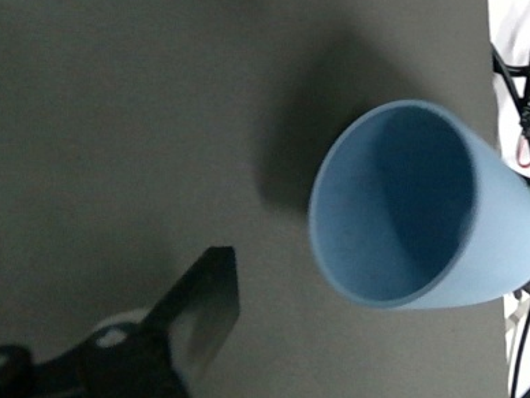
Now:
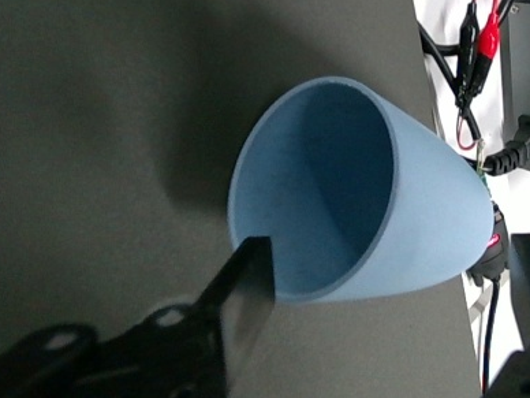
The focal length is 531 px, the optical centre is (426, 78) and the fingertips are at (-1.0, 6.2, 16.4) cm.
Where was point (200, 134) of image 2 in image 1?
[287, 139]
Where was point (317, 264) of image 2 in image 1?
[392, 268]
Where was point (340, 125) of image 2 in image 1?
[417, 145]
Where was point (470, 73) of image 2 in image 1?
out of view
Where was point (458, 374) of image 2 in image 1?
[489, 380]
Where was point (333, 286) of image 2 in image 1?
[412, 296]
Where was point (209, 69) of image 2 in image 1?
[302, 80]
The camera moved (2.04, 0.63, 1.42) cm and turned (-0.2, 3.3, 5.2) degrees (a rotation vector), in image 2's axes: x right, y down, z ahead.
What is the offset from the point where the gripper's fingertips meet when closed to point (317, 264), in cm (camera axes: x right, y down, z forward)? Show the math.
In image 1: (392, 268)
Lens distortion: small
With the camera's turn undone = (392, 268) rotated by (0.2, -3.3, -5.2) degrees = (379, 270)
Disparity in x = 379 - 317 = 62 px
Pixels from centre = 379 - 426 = -47 px
Depth = (focal length × move right - pixels from centre × move ahead) / disparity = (531 × 2.04 - (-47) × 1.42) / 62 = (1083.24 - (-66.74)) / 62 = 1149.98 / 62 = 18.5 cm
Right of the camera = (x - centre x) × depth / focal length = (317 - 426) × 18.5 / 531 = -3.8 cm
Down from the camera = (y - centre y) × depth / focal length = (264 - 78) × 18.5 / 531 = 6.5 cm
From the fingertips = (right, down, depth) - fingertips = (-3.8, 6.5, 18.5) - (-1.0, 6.2, 16.4) = (-2.8, 0.3, 2.1) cm
Between the fingers? no
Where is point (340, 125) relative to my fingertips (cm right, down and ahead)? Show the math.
In image 1: (417, 145)
Lens distortion: small
With the camera's turn undone = (417, 145) rotated by (0.2, -3.3, -5.2) degrees = (392, 145)
Disparity in x = 392 - 340 = 52 px
Pixels from centre = 392 - 426 = -34 px
Depth = (focal length × move right - pixels from centre × move ahead) / disparity = (531 × 2.04 - (-34) × 1.42) / 52 = (1083.24 - (-48.28)) / 52 = 1131.52 / 52 = 21.8 cm
Right of the camera = (x - centre x) × depth / focal length = (340 - 426) × 21.8 / 531 = -3.5 cm
Down from the camera = (y - centre y) × depth / focal length = (125 - 78) × 21.8 / 531 = 1.9 cm
From the fingertips = (right, down, depth) - fingertips = (-3.5, 1.9, 21.8) - (-1.0, 6.2, 16.4) = (-2.5, -4.3, 5.4) cm
Between the fingers? no
